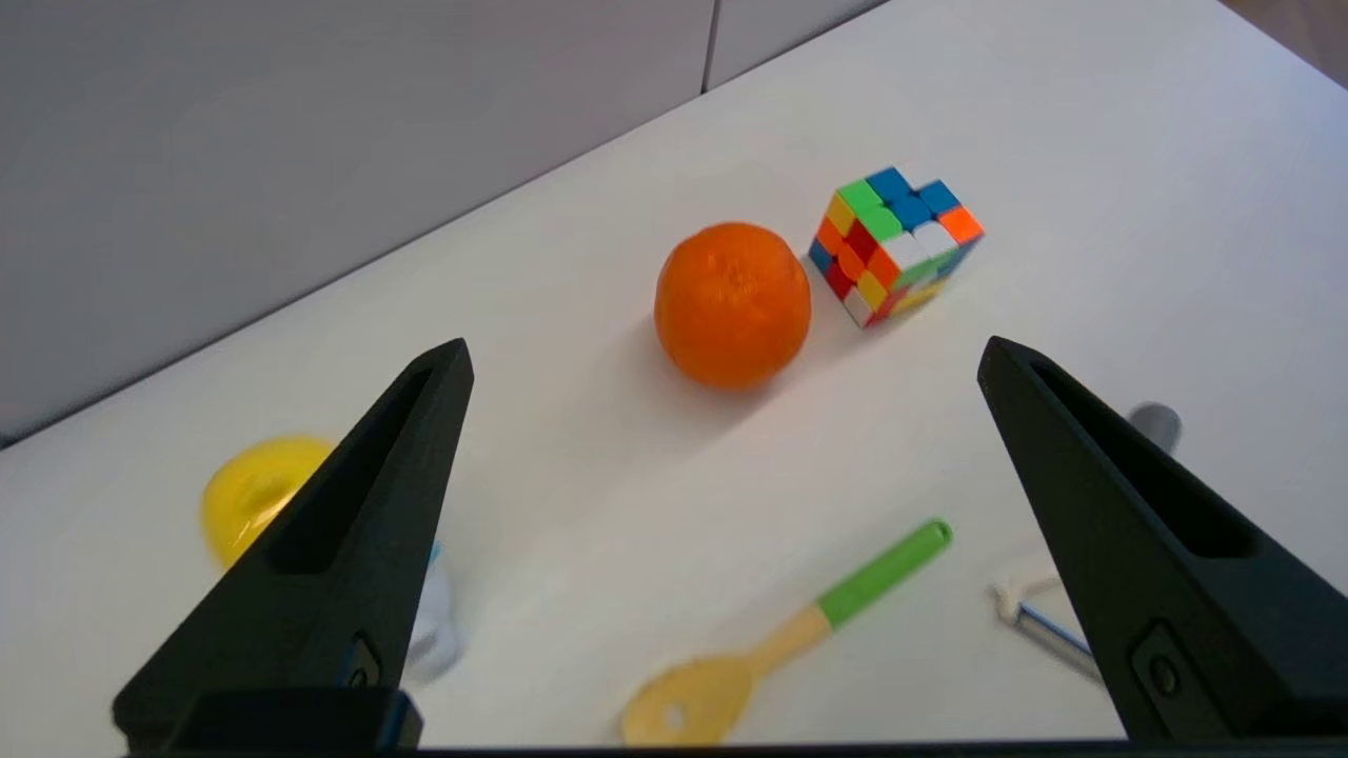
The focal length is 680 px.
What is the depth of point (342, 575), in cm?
7.3
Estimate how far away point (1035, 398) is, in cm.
10.6
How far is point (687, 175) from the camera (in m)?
0.41
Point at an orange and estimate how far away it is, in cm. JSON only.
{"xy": [732, 291], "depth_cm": 29.8}
